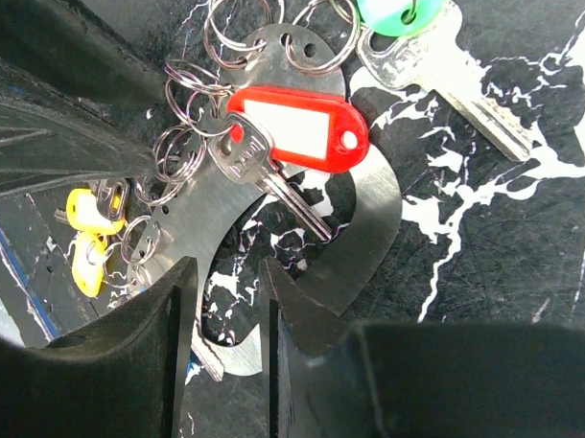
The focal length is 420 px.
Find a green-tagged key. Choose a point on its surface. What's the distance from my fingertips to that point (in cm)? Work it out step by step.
Where the fingertips would meet: pixel (225, 265), depth ≈ 14.9 cm
Green-tagged key: pixel (391, 3), depth ≈ 10.6 cm
Forward = object depth − fingertip depth = 10.6 − 14.9 = -4.3 cm
Right of the fingertips ≈ 4.5 cm
Down from the fingertips ≈ -7.2 cm
Distance = √(forward² + right² + down²) = √((-4.3)² + 4.5² + (-7.2)²) = 9.5 cm
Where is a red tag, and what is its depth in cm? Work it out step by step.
Position in the image: (313, 121)
Opposite edges: (289, 162), (305, 92)
Apparent size = √((305 − 289)² + (162 − 92)²) = 72 px
True size ≈ 2.2 cm
Depth = focal length × true size / apparent size = 420 × 2.2 / 72 = 12.8 cm
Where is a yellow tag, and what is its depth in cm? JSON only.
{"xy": [86, 220], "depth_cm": 21.5}
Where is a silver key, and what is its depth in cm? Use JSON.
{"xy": [423, 60], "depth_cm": 10.7}
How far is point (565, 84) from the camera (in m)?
0.092
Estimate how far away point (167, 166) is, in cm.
17.4
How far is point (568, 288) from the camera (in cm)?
10.1
